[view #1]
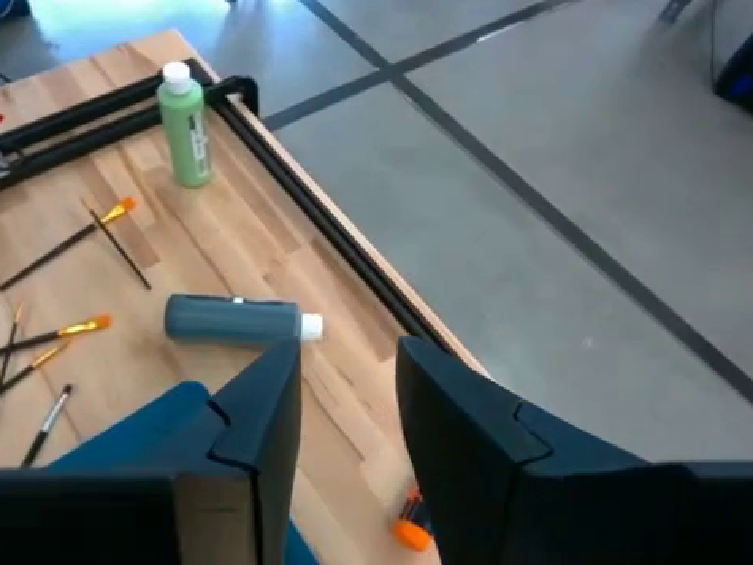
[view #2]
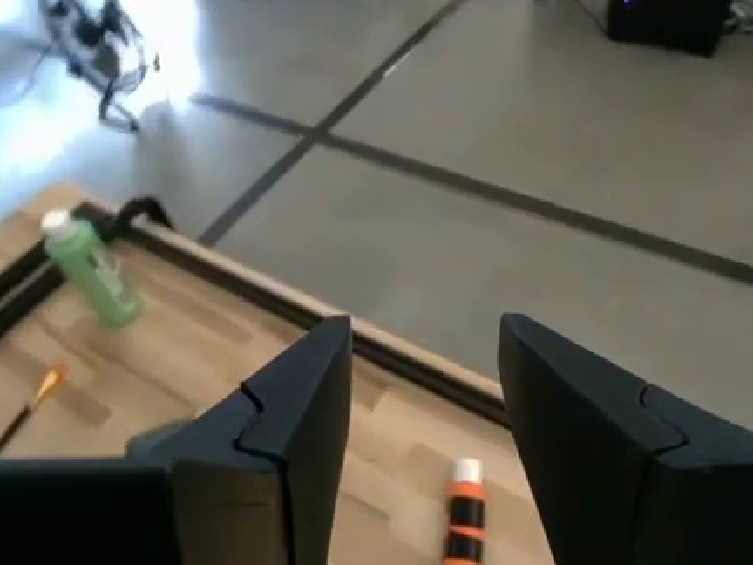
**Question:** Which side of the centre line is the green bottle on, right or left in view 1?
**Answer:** left

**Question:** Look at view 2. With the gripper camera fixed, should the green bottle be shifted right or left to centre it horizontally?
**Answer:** right

